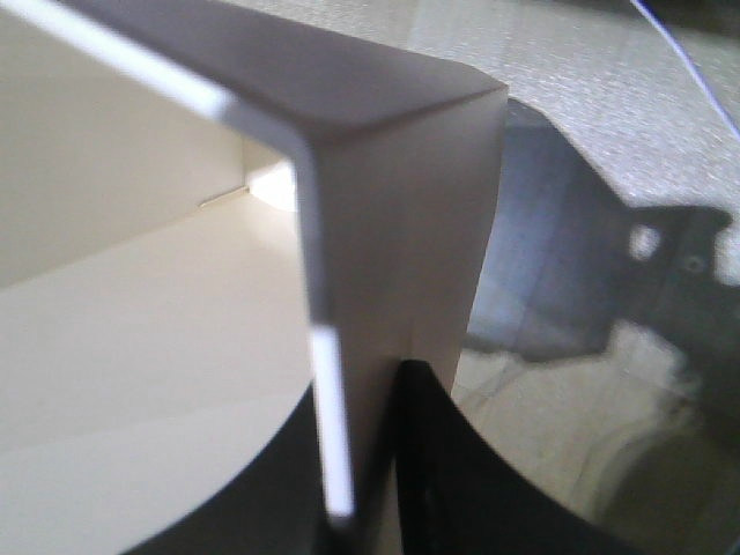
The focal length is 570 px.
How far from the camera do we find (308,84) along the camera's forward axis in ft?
0.333

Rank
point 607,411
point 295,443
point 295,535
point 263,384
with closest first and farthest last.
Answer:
1. point 295,535
2. point 295,443
3. point 263,384
4. point 607,411

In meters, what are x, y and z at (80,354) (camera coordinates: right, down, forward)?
(-0.160, 0.053, 0.315)

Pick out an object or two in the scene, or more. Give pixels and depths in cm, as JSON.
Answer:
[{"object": "thin bin wall", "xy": [393, 231], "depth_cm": 11.4}]

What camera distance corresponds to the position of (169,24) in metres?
0.099

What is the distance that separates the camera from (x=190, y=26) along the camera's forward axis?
106mm

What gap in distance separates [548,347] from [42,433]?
56.6cm

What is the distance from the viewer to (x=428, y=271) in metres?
0.152

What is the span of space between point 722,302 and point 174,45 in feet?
2.206

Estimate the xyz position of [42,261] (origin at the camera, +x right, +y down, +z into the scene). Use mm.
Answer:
(-220, 3, 385)

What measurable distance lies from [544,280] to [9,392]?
0.562m

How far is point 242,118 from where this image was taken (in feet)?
0.258

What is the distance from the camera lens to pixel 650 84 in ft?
2.017

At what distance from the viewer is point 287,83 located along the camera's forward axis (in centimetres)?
9.6

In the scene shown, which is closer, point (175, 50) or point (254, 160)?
point (175, 50)

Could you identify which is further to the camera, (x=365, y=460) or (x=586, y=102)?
(x=586, y=102)

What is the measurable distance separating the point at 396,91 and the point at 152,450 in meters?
0.203

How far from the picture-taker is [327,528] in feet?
0.241
